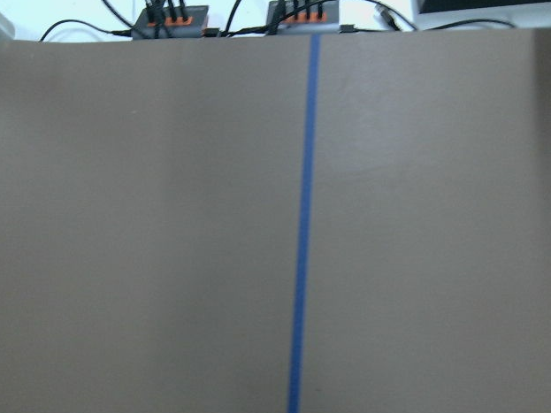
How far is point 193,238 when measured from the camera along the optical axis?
392 millimetres

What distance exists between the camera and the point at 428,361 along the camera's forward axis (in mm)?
352

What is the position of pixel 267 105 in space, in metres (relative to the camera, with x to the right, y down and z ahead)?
(-0.008, -0.102, 0.413)

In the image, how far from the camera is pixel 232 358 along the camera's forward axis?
0.367 metres

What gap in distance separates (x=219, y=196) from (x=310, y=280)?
0.119m

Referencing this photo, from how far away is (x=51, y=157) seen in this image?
1.385 ft

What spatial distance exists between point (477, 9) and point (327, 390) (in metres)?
0.471

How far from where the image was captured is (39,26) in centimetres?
56.9

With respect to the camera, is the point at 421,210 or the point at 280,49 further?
the point at 280,49

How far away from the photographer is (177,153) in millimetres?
411

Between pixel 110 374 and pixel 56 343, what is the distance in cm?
6.2

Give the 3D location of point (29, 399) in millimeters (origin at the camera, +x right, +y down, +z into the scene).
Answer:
(-227, 178, 374)

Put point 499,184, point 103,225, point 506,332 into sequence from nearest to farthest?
point 506,332 → point 499,184 → point 103,225

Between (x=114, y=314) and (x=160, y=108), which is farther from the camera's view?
(x=160, y=108)

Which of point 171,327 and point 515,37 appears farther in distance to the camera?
point 515,37

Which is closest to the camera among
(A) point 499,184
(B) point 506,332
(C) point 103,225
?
(B) point 506,332

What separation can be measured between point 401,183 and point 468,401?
0.196m

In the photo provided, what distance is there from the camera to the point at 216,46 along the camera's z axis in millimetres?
433

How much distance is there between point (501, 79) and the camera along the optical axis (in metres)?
0.397

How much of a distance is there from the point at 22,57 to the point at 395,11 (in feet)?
1.448

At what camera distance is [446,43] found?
0.410 metres

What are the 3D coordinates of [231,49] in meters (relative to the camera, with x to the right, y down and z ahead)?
(-0.047, -0.167, 0.431)

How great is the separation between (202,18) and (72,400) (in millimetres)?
443
